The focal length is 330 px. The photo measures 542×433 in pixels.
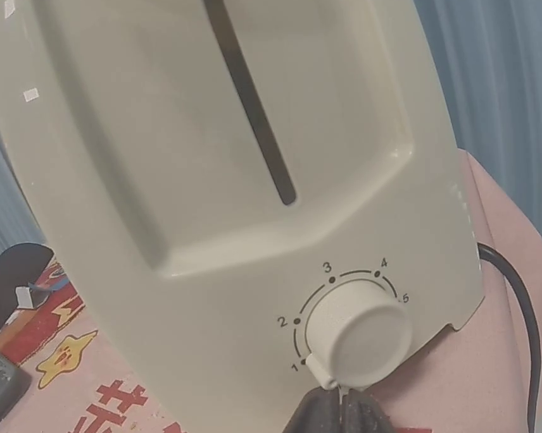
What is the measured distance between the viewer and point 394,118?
8.7 centimetres

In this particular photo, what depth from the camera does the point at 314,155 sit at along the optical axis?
8.7 centimetres

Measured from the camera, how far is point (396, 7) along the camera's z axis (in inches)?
3.08

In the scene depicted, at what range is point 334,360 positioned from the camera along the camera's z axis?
0.081 m

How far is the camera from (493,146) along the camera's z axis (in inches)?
27.61

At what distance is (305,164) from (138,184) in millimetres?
42

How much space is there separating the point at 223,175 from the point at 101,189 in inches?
1.12

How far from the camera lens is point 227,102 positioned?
0.079 m

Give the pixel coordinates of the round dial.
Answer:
(356, 334)

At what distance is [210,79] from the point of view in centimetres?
7.6

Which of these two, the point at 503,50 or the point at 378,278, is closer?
the point at 378,278

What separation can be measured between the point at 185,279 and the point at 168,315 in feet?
0.037

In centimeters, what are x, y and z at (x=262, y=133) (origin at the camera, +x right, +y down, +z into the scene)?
(-0.3, -2.1, 8.3)

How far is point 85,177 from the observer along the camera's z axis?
0.071 m

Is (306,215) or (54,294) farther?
(54,294)

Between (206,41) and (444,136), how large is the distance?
0.240 ft

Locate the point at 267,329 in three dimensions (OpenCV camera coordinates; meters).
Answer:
(-0.002, 0.030, 0.086)
